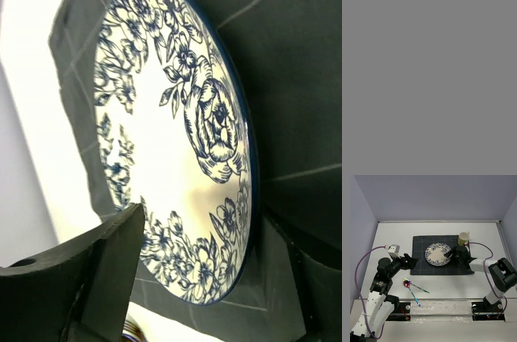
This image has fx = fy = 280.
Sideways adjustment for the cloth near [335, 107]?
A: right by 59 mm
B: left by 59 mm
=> A
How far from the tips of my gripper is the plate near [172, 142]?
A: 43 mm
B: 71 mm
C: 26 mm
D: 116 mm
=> B
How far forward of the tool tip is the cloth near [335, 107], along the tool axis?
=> 16 mm
